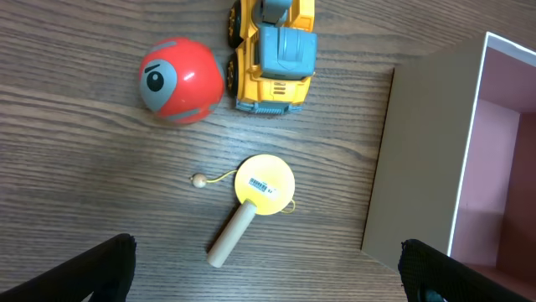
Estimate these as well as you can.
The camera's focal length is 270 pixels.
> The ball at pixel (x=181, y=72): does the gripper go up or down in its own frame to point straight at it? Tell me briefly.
The gripper should go up.
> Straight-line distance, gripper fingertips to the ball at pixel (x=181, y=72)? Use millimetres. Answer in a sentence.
The ball at pixel (x=181, y=72) sits 122 millimetres from the gripper's fingertips.
